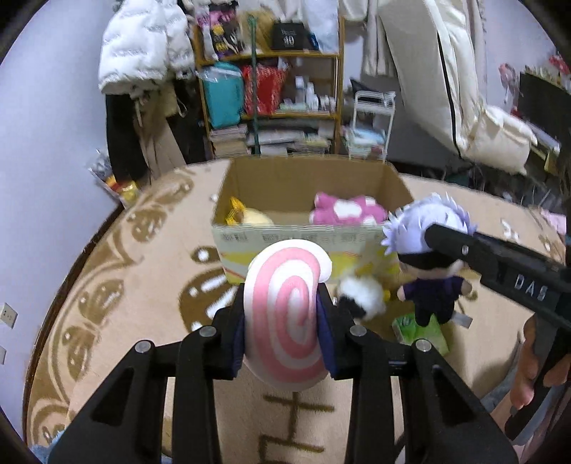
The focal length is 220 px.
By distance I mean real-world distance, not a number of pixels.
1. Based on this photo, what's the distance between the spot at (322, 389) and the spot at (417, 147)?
Close to 160.4 cm.
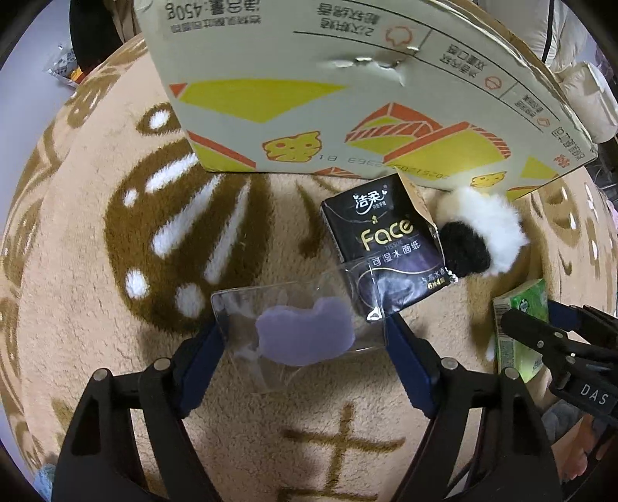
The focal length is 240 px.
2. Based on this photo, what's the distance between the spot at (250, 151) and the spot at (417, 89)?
Close to 8.0 cm.
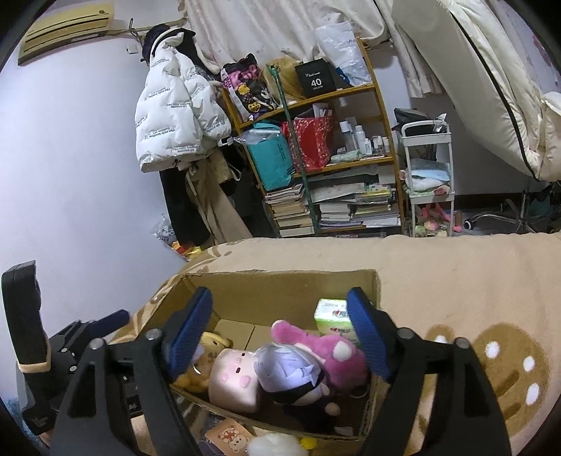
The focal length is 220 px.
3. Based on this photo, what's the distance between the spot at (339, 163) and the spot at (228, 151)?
Close to 61.6 cm.
